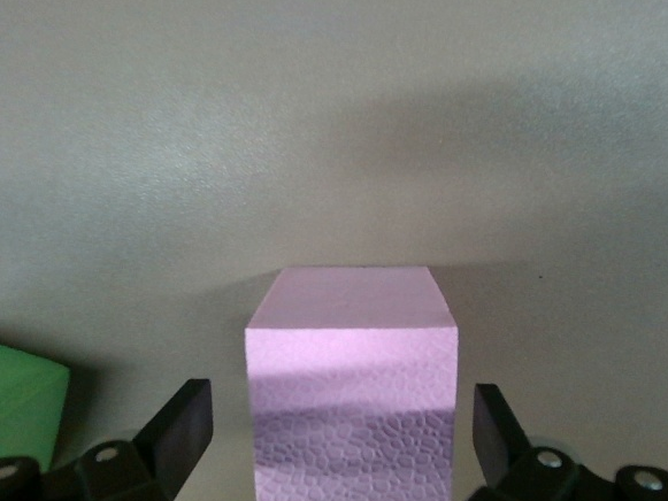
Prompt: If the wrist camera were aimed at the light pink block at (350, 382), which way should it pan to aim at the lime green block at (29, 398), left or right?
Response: left

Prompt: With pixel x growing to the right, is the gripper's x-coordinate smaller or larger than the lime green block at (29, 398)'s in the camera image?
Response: larger

